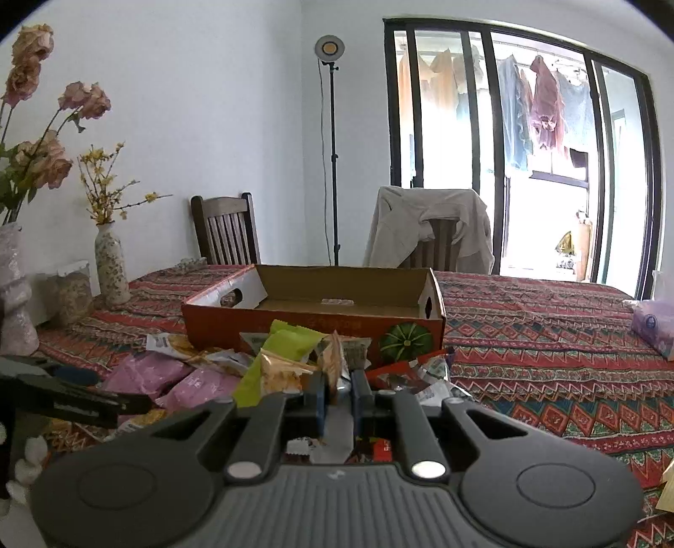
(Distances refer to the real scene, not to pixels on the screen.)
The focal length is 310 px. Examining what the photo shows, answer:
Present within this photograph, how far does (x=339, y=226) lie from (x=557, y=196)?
2.860m

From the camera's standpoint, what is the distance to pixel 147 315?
0.524 m

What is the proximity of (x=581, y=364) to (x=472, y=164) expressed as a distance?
1.923 m

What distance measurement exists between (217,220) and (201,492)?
1189 mm

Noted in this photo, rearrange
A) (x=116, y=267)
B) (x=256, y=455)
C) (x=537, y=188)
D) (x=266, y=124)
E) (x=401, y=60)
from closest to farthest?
(x=256, y=455)
(x=116, y=267)
(x=266, y=124)
(x=401, y=60)
(x=537, y=188)

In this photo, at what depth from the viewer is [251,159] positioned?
133.8 centimetres

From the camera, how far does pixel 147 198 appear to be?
635 mm

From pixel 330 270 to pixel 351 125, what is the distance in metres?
1.687

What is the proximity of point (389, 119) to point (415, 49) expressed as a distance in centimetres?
61.2

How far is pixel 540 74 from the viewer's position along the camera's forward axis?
1.747 m

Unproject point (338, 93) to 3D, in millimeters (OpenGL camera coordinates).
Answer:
(-1, 1395, -1738)

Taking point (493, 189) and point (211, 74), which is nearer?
point (211, 74)

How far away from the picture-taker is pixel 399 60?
5.559 feet

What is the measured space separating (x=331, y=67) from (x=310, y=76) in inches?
10.95

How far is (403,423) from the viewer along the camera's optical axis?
74mm

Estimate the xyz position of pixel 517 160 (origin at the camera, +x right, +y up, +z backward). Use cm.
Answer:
(144.4, 116.0, -202.9)

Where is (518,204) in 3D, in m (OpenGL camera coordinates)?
(2.035, 1.129, -2.981)

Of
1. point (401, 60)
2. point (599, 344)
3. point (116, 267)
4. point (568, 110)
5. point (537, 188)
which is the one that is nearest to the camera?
point (599, 344)

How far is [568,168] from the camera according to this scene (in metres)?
2.707

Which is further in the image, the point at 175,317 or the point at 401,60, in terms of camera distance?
the point at 401,60

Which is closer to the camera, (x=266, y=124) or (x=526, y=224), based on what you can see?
(x=266, y=124)

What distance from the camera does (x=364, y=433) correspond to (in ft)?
0.299

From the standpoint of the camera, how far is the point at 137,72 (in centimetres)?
59.2
